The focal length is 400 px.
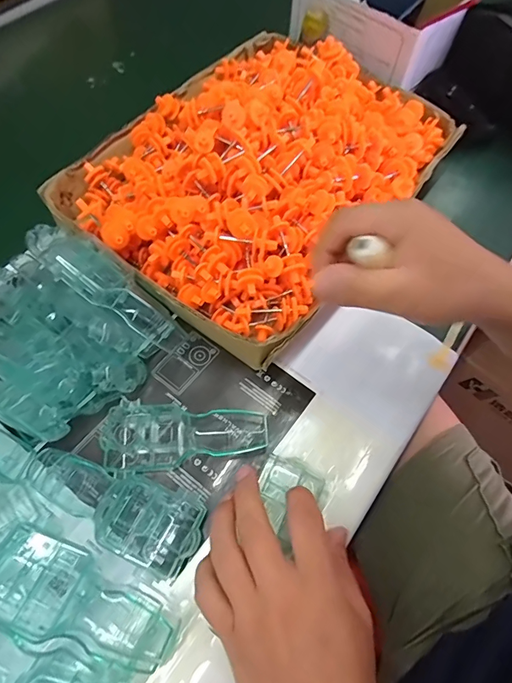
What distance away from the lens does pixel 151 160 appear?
41.3 cm

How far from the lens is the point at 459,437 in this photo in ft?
1.515

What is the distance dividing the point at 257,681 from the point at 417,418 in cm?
25.1

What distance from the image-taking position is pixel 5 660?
0.778 feet

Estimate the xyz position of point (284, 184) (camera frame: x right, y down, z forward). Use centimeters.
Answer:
(2.5, -14.0, 36.2)

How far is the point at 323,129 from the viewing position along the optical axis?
1.227ft

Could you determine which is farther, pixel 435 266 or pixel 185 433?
pixel 185 433

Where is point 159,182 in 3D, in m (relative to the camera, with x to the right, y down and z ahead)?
(-0.090, -0.148, 0.379)

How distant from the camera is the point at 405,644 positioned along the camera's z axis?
374 millimetres

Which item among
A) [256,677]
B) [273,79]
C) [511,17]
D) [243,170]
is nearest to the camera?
[256,677]

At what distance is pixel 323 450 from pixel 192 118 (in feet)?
1.102

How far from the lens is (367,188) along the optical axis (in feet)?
1.257

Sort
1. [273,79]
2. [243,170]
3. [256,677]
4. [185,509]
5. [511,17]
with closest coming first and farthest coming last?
[256,677]
[185,509]
[243,170]
[273,79]
[511,17]

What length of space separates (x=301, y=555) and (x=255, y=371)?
0.508ft

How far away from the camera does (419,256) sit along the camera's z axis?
239 mm

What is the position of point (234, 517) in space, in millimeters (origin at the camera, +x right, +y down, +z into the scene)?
(-14, 118, 267)

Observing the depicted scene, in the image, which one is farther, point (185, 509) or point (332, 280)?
point (185, 509)

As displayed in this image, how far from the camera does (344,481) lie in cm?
31.3

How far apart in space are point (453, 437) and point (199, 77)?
510mm

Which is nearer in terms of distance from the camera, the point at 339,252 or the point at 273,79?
the point at 339,252

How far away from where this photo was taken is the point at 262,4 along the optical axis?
41.26 inches

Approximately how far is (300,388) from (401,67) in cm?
40.1

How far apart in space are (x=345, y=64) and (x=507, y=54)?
0.200 metres
